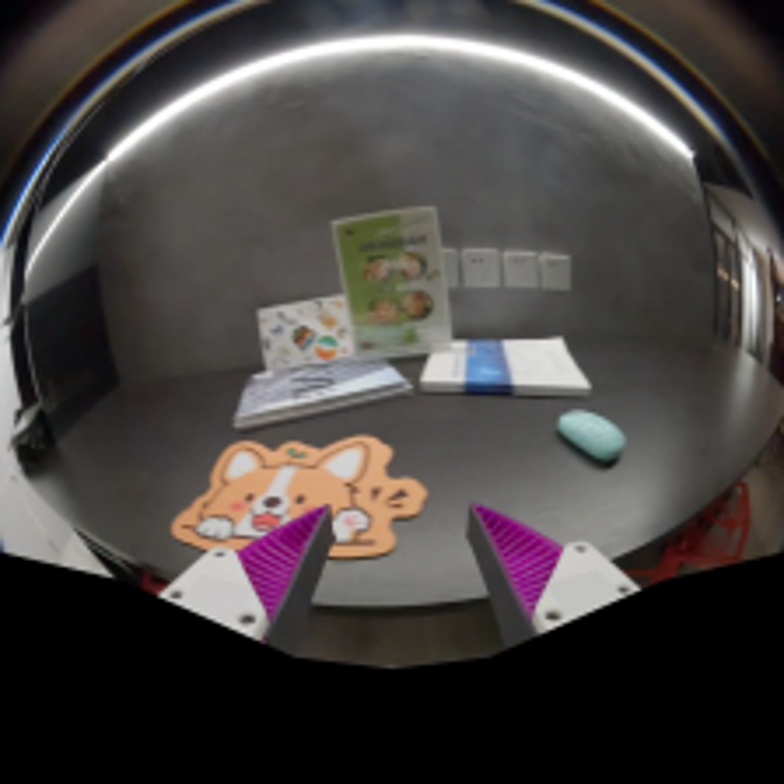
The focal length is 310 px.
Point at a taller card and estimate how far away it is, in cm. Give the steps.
Location: (393, 278)
Endpoints: (344, 291), (445, 277)
Size in pixels = √((445 - 344)² + (291 - 277)²) = 102 px
Real size ≈ 20.9 cm
Depth = focal length × real size / size in pixels = 310 × 20.9 / 102 = 63.5 cm
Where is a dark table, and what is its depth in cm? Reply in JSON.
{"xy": [526, 474], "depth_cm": 31.1}
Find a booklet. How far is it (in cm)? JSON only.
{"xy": [509, 365], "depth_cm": 53.8}
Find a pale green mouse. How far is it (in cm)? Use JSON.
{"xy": [593, 435], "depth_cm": 31.4}
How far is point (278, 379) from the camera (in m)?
0.610
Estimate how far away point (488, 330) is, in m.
0.712
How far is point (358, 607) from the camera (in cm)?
19.4
